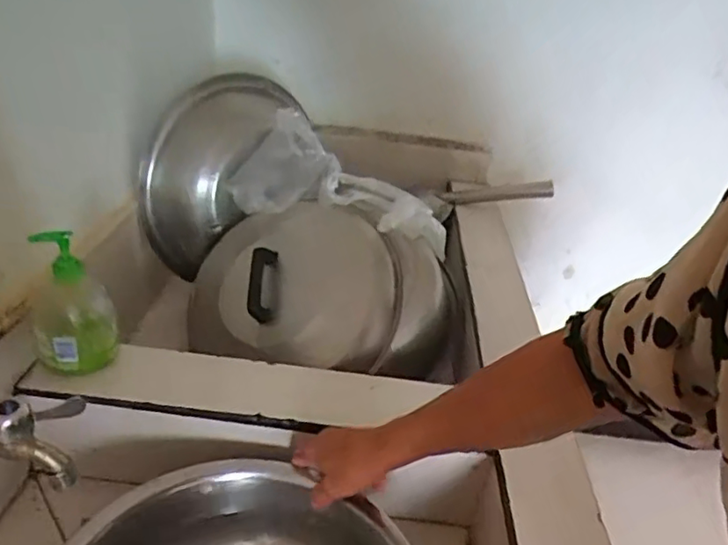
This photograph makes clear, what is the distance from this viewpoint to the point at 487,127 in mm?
1402

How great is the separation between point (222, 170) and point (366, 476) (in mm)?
585

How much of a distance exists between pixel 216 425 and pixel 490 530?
0.328 m

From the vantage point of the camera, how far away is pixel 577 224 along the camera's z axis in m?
1.495

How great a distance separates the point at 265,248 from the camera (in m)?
0.881

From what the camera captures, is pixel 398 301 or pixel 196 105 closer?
pixel 398 301

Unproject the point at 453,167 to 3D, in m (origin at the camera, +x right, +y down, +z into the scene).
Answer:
(0.217, -0.255, 1.449)

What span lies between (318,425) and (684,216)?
50.86 inches

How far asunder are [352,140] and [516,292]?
0.518 meters

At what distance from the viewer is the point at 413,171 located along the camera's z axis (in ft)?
4.683

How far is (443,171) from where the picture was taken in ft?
4.758

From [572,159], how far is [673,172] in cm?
31.1

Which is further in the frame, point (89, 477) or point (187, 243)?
point (187, 243)

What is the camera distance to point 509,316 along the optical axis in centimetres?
124.6

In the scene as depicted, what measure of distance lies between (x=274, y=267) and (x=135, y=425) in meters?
0.294

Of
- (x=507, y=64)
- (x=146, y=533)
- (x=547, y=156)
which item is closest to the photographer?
(x=146, y=533)

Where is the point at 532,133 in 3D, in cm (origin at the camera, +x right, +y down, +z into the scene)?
(37.0, -30.6, 130.9)

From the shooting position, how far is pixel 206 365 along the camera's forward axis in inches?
28.57

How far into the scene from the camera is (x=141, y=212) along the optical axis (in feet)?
3.059

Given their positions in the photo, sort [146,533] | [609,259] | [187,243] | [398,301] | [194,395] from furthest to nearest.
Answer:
[609,259] > [187,243] > [398,301] > [194,395] > [146,533]

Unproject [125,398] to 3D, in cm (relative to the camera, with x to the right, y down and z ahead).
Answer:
(-26.7, 14.1, 66.6)

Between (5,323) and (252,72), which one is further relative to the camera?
(252,72)

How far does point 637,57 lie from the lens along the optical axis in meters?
1.285
